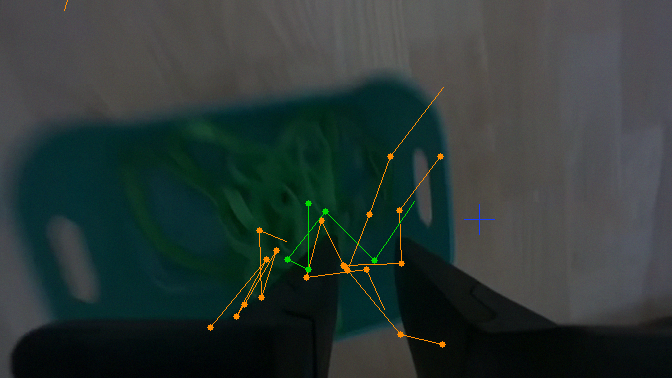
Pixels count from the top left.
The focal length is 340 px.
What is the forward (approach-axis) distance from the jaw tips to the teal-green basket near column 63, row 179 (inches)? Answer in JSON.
{"result_in": 2.3}

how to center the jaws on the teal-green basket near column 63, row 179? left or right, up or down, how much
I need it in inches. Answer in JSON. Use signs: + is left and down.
{"left_in": 5.7, "down_in": -0.1}

